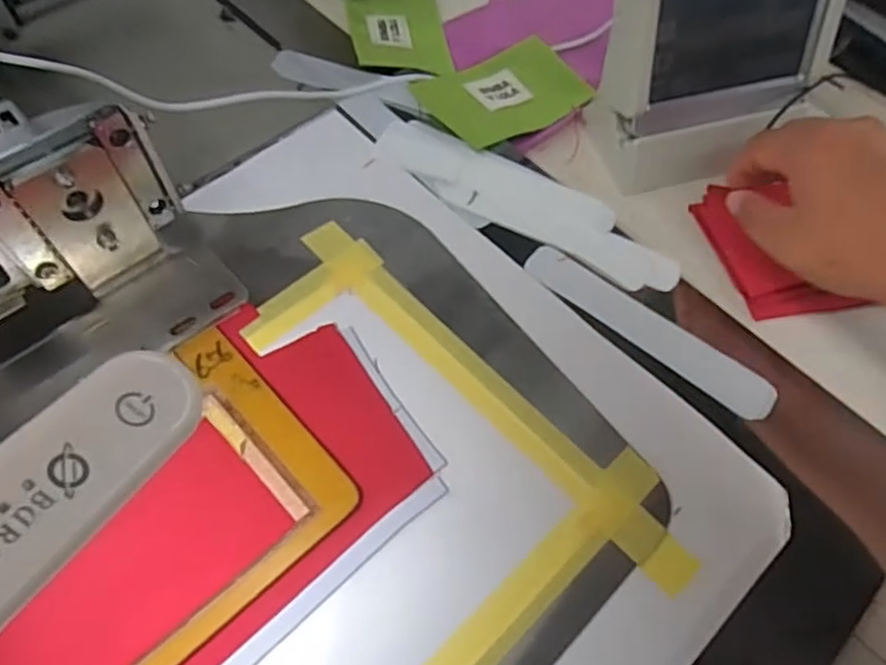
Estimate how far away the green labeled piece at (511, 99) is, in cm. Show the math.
Edges: (409, 86), (593, 95)
True size ≈ 14.4 cm
Size in the image = √((593 - 409)² + (95 - 86)²) = 184 px
Focal length ≈ 650 px
Depth = focal length · true size / size in the image = 650 · 14.4 / 184 = 50.9 cm
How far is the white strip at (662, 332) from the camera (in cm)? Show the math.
Edges: (533, 252), (771, 410)
True size ≈ 17.7 cm
Size in the image = √((771 - 533)² + (410 - 252)²) = 286 px
Depth = focal length · true size / size in the image = 650 · 17.7 / 286 = 40.2 cm
